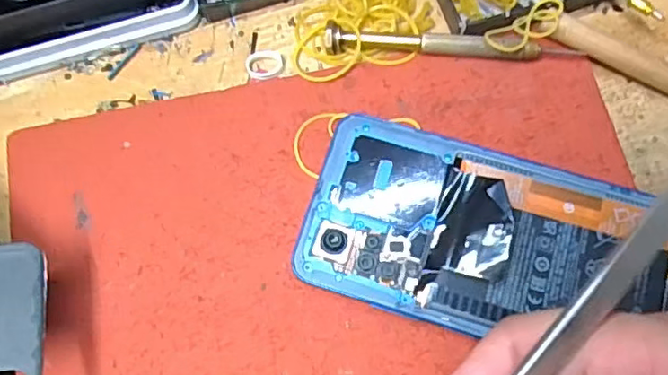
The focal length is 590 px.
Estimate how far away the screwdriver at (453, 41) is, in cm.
25.4
